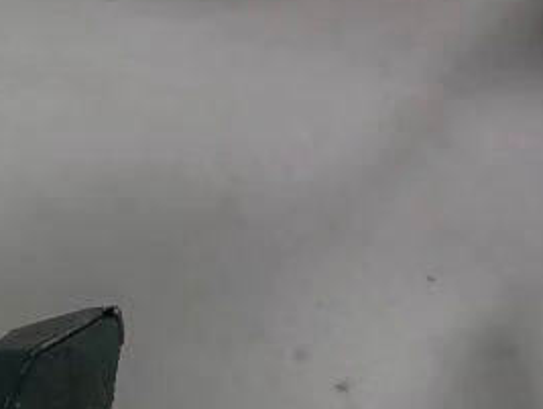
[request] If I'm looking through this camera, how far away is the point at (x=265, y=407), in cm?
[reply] 12.5 centimetres
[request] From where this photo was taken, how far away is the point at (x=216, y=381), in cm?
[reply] 12.7 centimetres
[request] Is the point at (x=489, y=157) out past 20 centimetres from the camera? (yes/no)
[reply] No
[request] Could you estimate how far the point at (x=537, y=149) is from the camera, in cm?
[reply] 15.9 centimetres
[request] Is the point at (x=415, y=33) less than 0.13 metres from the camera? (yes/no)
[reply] No
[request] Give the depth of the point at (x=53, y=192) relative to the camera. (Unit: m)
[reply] 0.150 metres
